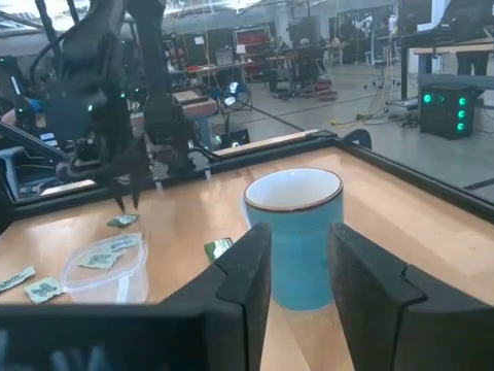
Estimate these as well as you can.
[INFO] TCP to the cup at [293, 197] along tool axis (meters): 0.180
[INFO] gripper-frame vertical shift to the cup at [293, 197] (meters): down 0.059
